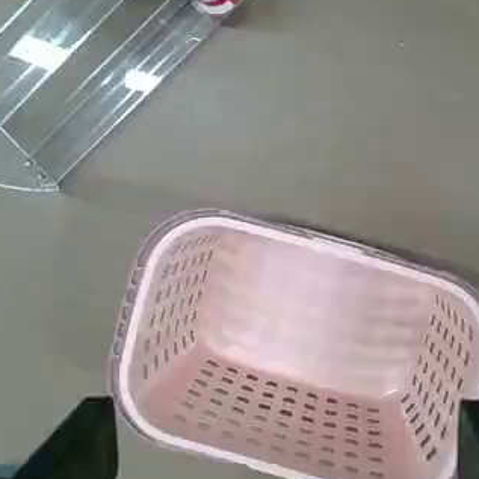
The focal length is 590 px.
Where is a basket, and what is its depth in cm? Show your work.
Position in the image: (186, 257)
Edge pixels: (270, 473), (339, 239)
Size in the image = √((339 - 270)² + (473 - 239)²) = 244 px
Real size ≈ 20.2 cm
Distance = focal length × real size / size in the image = 590 × 20.2 / 244 = 48.8 cm
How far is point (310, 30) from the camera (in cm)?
61.1
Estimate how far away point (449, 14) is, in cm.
60.5
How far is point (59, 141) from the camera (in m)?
0.627
